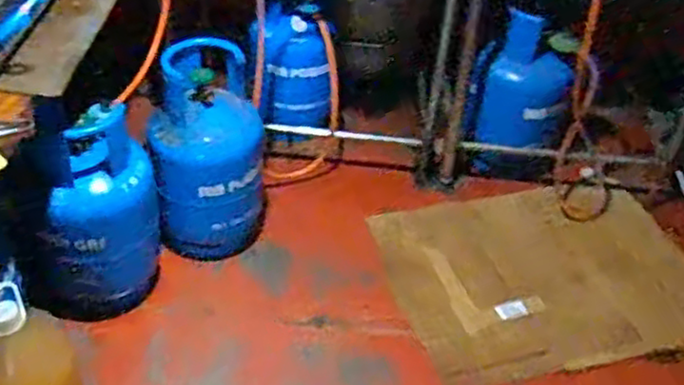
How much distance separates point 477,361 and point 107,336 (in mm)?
889

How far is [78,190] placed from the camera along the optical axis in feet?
5.017

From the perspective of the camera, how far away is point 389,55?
2.155 metres

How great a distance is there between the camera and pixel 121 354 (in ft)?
5.254

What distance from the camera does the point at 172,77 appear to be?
64.27 inches

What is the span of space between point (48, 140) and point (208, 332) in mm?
607

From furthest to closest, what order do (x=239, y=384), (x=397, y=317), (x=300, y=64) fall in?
1. (x=300, y=64)
2. (x=397, y=317)
3. (x=239, y=384)

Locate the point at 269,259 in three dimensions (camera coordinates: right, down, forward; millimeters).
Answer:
(-196, 178, 1900)

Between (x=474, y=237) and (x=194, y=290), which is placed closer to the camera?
(x=194, y=290)

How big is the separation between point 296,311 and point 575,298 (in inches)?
30.67

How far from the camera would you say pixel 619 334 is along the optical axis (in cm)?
196.7

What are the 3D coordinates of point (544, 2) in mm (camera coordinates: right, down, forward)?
(534, -505, 1865)

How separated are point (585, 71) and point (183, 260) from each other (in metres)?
1.192

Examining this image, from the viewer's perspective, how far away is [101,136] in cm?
155.2

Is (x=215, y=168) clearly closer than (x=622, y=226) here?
Yes

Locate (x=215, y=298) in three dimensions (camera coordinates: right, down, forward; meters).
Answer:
(-0.322, 0.266, 1.792)

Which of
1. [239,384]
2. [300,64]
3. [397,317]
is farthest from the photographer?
[300,64]

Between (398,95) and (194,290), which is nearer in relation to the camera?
(194,290)

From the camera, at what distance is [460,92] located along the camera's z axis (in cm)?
208.8

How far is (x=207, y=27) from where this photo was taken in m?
2.235

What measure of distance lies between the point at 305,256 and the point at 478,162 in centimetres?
64.3

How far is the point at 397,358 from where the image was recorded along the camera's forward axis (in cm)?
179.8

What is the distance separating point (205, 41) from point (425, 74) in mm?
744
